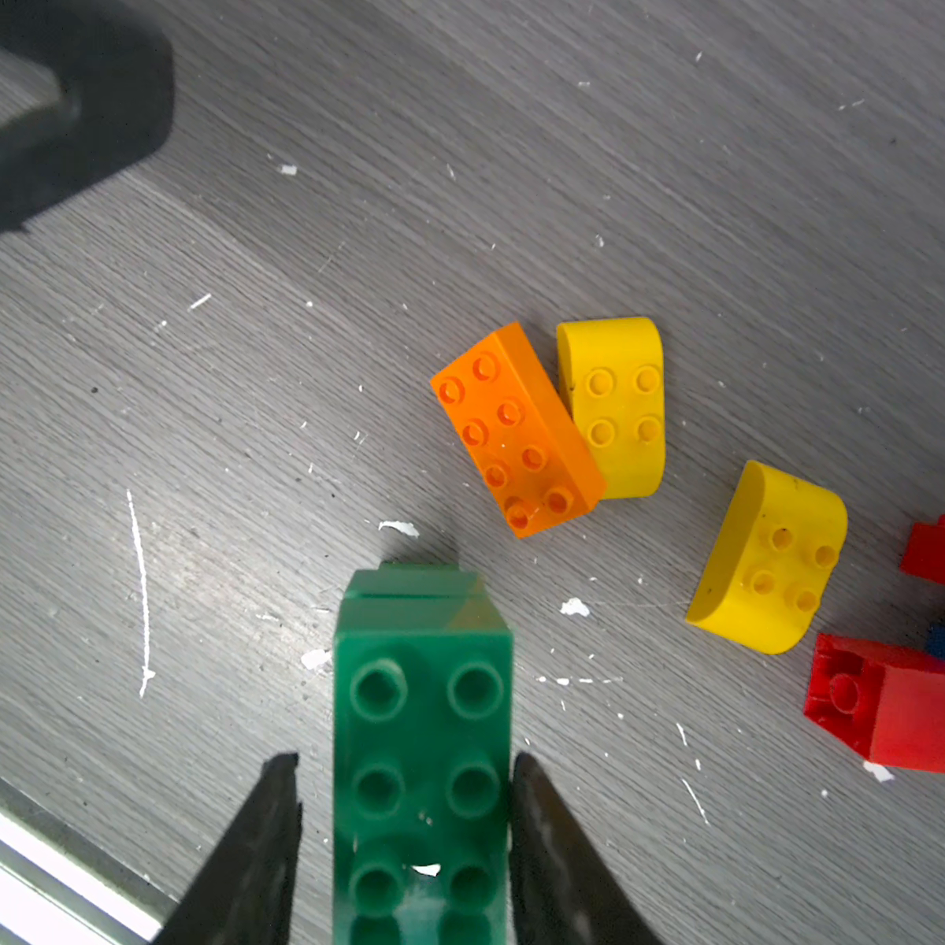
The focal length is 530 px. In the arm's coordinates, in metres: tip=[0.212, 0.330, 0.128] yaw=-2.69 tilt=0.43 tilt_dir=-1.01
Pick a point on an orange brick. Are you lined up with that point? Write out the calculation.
Orange brick: pixel (494, 391)
Spot straight below the gripper: (415, 779)
Gap right in the picture ~ 0.021 m
Gap up in the picture ~ 0.074 m
Picture right, in the arm's axes = (cos(yaw), sin(yaw)) = (cos(-2.69), sin(-2.69)) = (-0.900, -0.436)
Picture up, in the arm's axes = (-sin(yaw), cos(yaw)) = (0.436, -0.900)
Move = gap right * picture right + gap up * picture up = 0.021 * (-0.900, -0.436) + 0.074 * (0.436, -0.900) = (0.013, -0.076) m
Target = tip + move = (0.212, 0.330) + (0.013, -0.076) = (0.225, 0.254) m
Distance to move = sqrt(0.013**2 + (-0.076)**2) = 0.077 m
Lined up (within 0.02 m)? 0.077 >= 0.02, so no
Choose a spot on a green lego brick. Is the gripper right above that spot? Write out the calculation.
Green lego brick: pixel (420, 651)
Spot straight below the gripper: (415, 779)
Gap right in the picture ~ 0.000 m
Gap up in the picture ~ 0.023 m
Picture right, in the arm's axes = (cos(yaw), sin(yaw)) = (cos(-2.69), sin(-2.69)) = (-0.900, -0.436)
Picture up, in the arm's axes = (-sin(yaw), cos(yaw)) = (0.436, -0.900)
Move = gap right * picture right + gap up * picture up = 0.000 * (-0.900, -0.436) + 0.023 * (0.436, -0.900) = (0.010, -0.021) m
Target = tip + move = (0.212, 0.330) + (0.010, -0.021) = (0.222, 0.309) m
Distance to move = sqrt(0.010**2 + (-0.021)**2) = 0.023 m
Lined up (within 0.02 m)? 0.023 >= 0.02, so no
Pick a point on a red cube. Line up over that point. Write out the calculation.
Red cube: pixel (904, 706)
Spot straight below the gripper: (415, 779)
Gap right in the picture ~ 0.159 m
Gap up in the picture ~ -0.023 m (as if seen from straight overhead; perspective puts the point's pixel above the landing spot)
Picture right, in the arm's axes = (cos(yaw), sin(yaw)) = (cos(-2.69), sin(-2.69)) = (-0.900, -0.436)
Picture up, in the arm's axes = (-sin(yaw), cos(yaw)) = (0.436, -0.900)
Move = gap right * picture right + gap up * picture up = 0.159 * (-0.900, -0.436) + (-0.023) * (0.436, -0.900) = (-0.153, -0.049) m
Target = tip + move = (0.212, 0.330) + (-0.153, -0.049) = (0.059, 0.281) m
Distance to move = sqrt((-0.153)**2 + (-0.049)**2) = 0.161 m
Lined up before moving (within 0.02 m)? 0.161 >= 0.02, so no
